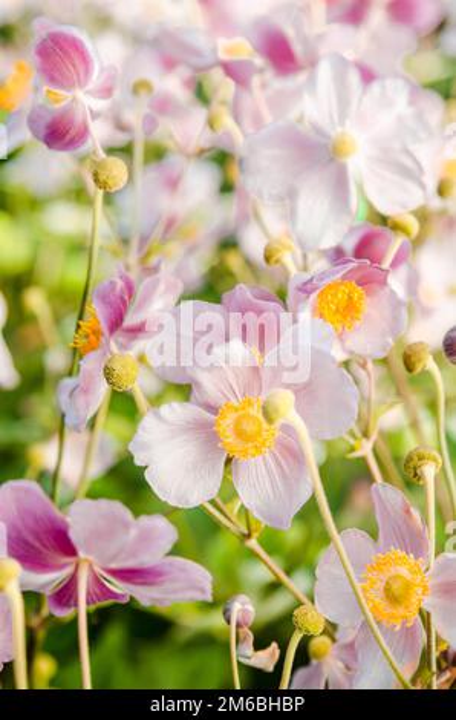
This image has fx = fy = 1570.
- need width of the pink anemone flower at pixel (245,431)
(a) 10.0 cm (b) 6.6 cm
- (b)
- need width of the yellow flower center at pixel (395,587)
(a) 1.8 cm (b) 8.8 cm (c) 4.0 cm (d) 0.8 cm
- (a)
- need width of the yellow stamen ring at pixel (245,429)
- 1.7 cm
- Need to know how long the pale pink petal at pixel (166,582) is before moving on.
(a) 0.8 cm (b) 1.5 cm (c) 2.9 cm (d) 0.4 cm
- (c)
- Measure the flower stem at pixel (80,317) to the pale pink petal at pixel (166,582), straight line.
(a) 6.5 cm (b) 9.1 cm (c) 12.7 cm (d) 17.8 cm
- (b)
